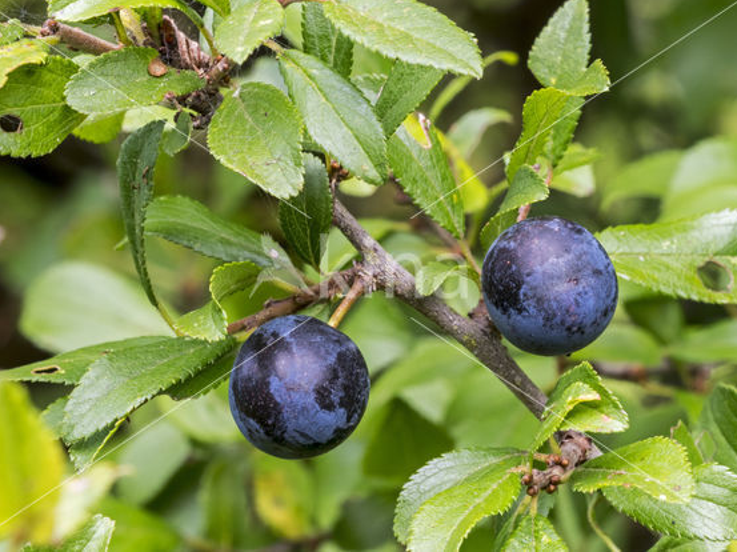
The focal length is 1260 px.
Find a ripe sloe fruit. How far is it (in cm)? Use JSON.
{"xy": [297, 387], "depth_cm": 11.6}
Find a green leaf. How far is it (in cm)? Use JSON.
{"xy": [56, 364], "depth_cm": 12.6}
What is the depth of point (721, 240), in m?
0.136
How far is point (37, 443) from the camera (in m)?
0.084
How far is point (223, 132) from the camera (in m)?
0.116
